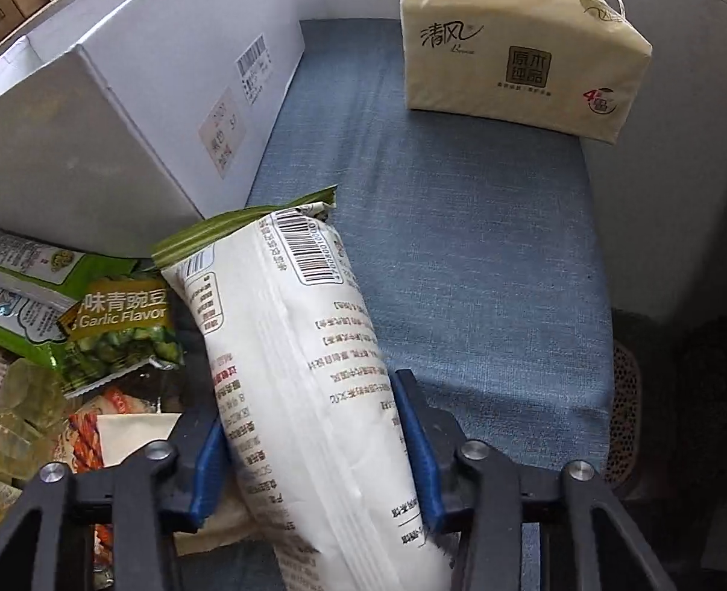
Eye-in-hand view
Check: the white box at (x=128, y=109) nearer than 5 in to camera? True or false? true
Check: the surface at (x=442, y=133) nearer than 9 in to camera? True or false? true
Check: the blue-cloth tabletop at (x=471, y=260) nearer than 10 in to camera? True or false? true
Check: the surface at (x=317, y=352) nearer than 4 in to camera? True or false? true
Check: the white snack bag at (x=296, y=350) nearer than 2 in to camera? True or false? false
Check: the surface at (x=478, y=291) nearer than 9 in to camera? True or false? true
